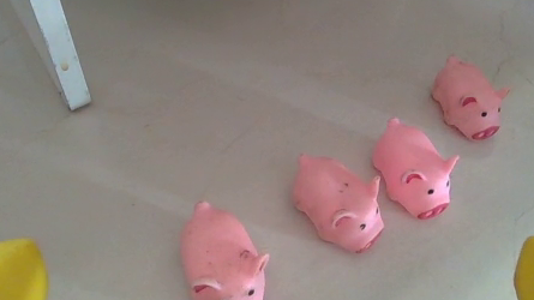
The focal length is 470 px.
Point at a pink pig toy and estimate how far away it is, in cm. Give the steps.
Pixel: (225, 267)
Edges: (191, 290), (251, 241)
Apparent span = sqrt((251 - 191)^2 + (290 - 241)^2) = 77 px
Actual span ≈ 3.0 cm
Depth = focal length * actual span / apparent span = 470 * 3.0 / 77 = 18.3 cm
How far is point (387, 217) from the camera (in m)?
0.23
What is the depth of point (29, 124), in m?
0.25
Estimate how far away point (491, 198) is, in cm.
24.9
